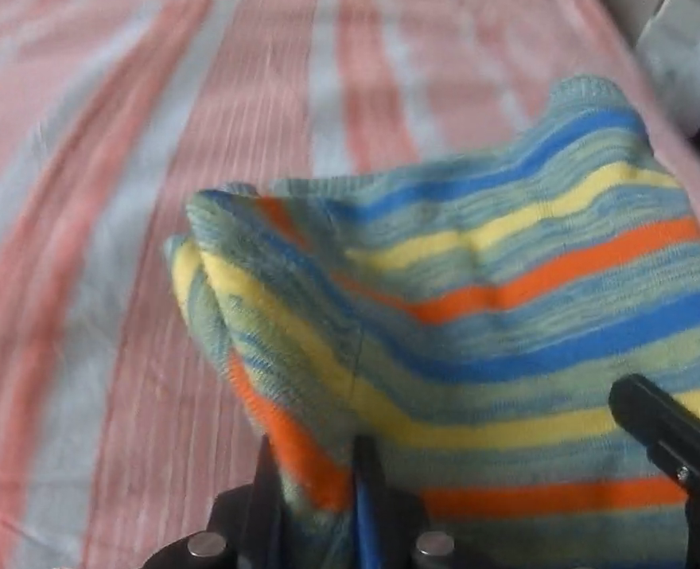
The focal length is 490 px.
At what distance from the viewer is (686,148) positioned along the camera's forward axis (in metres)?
0.553

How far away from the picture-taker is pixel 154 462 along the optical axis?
0.162 meters

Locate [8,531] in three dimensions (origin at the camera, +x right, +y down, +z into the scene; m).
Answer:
(-0.121, 0.086, 0.127)

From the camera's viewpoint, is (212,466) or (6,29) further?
(6,29)

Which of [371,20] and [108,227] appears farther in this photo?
[371,20]

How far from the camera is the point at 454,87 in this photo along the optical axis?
437 millimetres

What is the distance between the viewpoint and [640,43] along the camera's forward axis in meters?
1.153

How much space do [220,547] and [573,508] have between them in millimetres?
121

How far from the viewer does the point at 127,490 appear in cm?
15.2

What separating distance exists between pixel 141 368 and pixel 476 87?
41.4 centimetres

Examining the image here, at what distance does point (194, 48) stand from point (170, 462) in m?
0.352

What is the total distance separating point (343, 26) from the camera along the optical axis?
18.98 inches

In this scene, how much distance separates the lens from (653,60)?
1138 mm

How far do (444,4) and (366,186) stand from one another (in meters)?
0.593

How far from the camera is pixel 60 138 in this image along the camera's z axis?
0.258 m

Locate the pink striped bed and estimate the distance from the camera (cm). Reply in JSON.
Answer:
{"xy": [0, 194], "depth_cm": 21.8}

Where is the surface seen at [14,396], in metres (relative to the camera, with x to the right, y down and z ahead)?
(-0.133, 0.042, 0.159)

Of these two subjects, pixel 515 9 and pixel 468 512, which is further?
pixel 515 9

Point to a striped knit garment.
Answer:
(519, 307)
